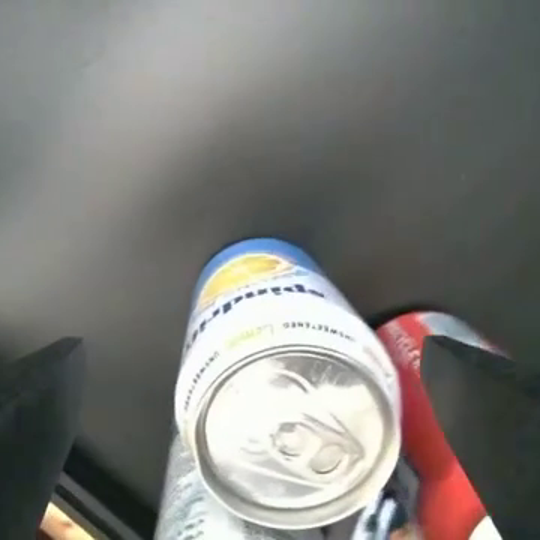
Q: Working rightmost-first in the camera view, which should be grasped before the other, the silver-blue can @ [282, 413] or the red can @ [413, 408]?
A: The red can
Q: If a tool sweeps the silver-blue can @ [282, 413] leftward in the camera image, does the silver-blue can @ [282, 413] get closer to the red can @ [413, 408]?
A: No
